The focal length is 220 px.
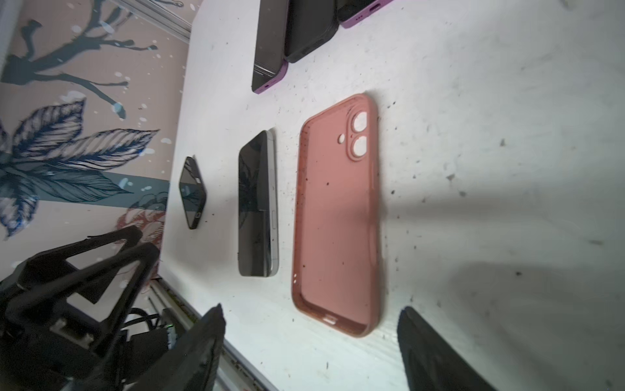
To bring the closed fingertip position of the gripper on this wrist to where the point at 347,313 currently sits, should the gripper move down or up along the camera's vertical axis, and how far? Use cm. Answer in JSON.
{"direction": "down", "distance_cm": 2.7}

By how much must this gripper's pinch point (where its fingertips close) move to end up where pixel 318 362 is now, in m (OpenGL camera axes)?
(0.006, -0.068, -0.069)

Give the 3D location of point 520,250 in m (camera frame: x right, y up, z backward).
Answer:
(0.089, -0.023, -0.094)

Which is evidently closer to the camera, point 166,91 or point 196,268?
point 196,268

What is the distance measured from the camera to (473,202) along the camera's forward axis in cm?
10.8

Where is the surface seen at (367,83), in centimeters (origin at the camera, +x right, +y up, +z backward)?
(4.2, 7.6, -16.4)

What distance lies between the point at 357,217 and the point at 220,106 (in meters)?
0.347

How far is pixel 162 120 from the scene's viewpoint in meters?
0.669

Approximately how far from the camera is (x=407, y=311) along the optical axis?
8.7cm

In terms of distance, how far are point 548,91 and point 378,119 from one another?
8.1 centimetres

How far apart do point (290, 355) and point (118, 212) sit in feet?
2.115

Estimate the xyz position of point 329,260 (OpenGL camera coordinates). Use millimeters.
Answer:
(14, -49, -167)

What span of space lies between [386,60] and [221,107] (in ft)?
1.050

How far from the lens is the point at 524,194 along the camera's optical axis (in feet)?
0.312

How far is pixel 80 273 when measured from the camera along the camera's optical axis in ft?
0.508

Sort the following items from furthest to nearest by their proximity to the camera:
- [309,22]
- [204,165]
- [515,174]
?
1. [204,165]
2. [309,22]
3. [515,174]

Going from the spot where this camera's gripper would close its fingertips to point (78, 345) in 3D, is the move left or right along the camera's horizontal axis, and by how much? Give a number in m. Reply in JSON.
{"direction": "left", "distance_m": 0.157}

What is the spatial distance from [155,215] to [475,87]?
0.763 metres

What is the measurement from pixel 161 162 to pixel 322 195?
0.670 m

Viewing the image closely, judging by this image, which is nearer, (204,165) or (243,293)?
(243,293)

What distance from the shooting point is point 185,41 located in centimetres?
72.0

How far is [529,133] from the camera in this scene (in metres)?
0.096

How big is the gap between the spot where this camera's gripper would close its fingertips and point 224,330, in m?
0.038

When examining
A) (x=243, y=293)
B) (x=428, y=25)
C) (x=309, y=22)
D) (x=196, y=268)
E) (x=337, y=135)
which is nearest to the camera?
(x=428, y=25)

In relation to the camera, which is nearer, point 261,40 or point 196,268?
point 261,40

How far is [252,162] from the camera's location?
0.850 ft

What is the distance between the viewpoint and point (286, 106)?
0.781 feet
